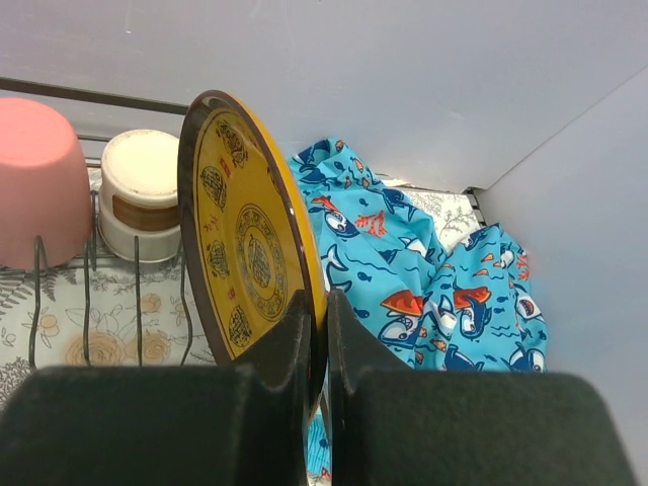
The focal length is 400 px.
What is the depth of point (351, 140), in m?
0.484
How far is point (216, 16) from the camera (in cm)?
31.2
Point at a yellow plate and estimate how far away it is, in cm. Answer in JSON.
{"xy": [248, 237], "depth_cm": 18.9}
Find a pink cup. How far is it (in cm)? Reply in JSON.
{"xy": [44, 172], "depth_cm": 22.7}
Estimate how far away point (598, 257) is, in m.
0.503
